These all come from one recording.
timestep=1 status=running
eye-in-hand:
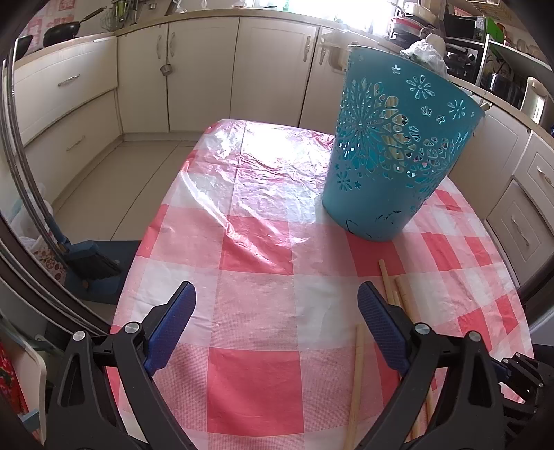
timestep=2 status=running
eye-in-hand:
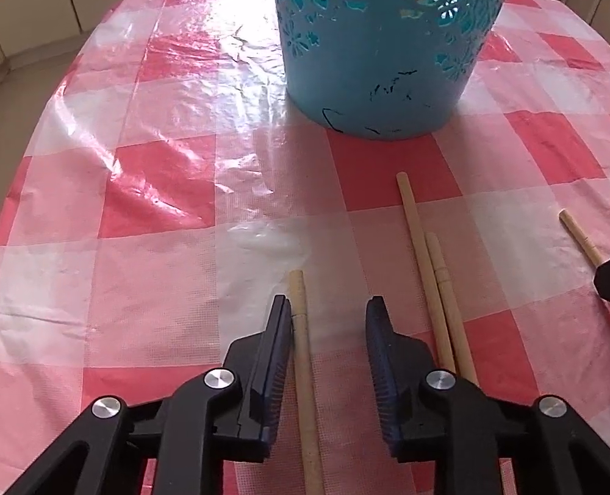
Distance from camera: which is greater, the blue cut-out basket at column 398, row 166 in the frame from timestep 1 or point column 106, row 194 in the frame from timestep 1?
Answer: Point column 106, row 194 in the frame from timestep 1
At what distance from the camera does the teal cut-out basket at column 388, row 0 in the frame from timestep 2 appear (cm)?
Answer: ~11.0 centimeters
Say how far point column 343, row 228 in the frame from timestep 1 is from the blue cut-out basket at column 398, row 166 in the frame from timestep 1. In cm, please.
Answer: ~8.6 centimeters
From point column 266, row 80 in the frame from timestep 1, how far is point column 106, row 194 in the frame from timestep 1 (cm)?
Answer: ~94.9 centimeters
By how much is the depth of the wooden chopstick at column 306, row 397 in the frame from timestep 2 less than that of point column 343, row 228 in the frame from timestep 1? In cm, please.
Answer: 8.2 centimeters
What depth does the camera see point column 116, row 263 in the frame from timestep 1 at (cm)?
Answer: ~39.8 centimeters
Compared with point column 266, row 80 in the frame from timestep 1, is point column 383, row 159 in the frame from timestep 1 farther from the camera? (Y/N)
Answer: N
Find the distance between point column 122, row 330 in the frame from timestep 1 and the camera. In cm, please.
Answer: ~6.0 centimeters
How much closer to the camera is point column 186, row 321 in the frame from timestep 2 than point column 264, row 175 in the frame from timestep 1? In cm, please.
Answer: 10.6 centimeters
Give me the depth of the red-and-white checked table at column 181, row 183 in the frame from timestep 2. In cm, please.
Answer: ~16.4 centimeters
